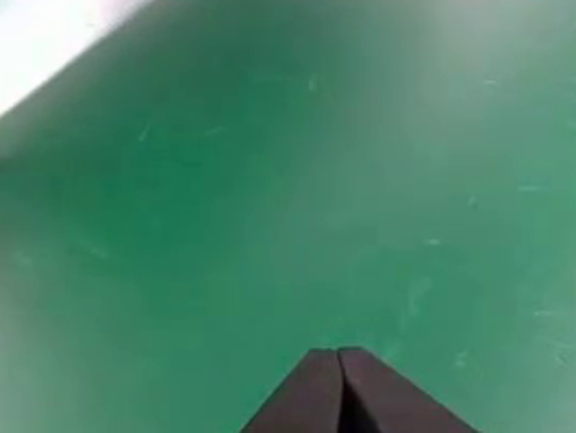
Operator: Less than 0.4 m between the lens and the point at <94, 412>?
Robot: yes
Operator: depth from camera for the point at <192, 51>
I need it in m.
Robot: About 0.355 m from the camera.
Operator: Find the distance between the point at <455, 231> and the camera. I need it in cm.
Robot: The depth is 24.6 cm.
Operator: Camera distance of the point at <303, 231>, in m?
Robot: That's 0.259 m.
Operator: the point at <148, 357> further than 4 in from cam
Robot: yes
